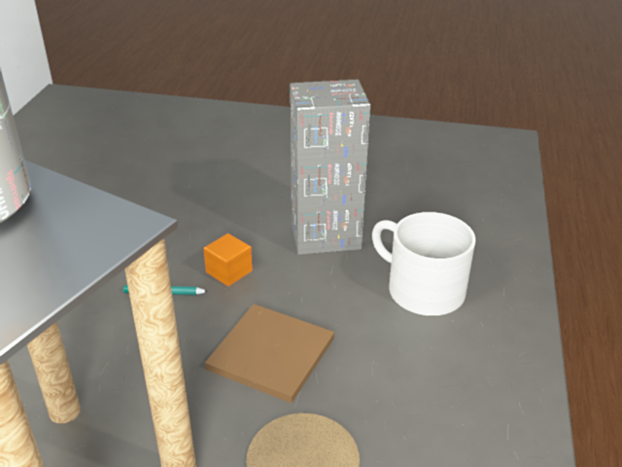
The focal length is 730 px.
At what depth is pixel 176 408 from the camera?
0.57 m

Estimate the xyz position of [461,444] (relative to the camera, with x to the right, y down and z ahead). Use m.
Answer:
(0.140, 0.196, 0.681)

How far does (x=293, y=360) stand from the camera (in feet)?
2.46

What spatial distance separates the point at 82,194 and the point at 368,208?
537 millimetres

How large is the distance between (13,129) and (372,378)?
43.2 cm

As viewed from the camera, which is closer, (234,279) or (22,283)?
(22,283)

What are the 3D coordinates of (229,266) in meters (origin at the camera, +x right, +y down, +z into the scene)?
(-0.094, 0.038, 0.842)

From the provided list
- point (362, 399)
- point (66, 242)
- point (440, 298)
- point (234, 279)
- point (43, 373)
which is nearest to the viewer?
point (66, 242)

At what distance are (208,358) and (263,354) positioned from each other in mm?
57

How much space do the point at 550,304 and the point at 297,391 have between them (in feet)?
1.05

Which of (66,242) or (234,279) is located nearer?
(66,242)

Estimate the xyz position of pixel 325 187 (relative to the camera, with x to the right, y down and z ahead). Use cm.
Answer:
(1.6, -5.4, 85.4)

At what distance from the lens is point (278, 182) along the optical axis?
1041mm

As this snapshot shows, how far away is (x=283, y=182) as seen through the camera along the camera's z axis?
1.04 m

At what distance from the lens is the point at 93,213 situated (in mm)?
490

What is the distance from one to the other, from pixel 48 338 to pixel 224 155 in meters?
0.52

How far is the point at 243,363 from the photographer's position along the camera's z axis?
74.8 centimetres

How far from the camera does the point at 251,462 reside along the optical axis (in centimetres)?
65.8

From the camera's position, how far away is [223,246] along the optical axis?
2.808ft

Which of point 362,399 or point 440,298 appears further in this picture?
point 440,298

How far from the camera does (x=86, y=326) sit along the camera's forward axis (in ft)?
2.63

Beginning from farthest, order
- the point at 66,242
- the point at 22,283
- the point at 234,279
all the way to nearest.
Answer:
the point at 234,279 → the point at 66,242 → the point at 22,283

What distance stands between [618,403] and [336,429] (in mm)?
1164
